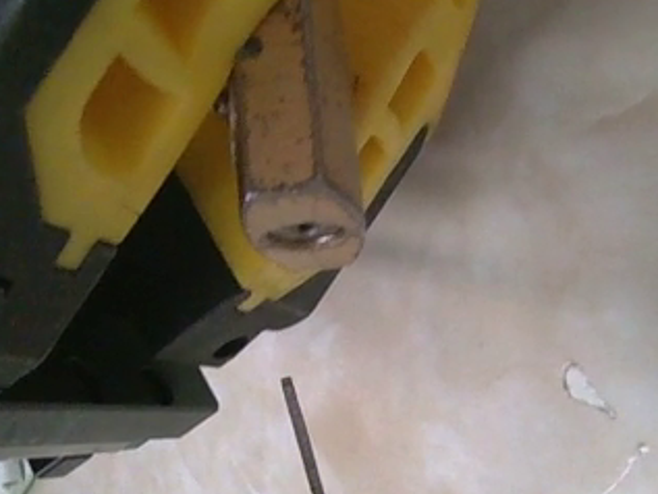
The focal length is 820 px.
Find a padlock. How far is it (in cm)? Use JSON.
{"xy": [299, 138], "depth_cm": 7.8}
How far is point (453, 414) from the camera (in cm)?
17.0
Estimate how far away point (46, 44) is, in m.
0.062
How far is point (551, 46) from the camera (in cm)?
14.2
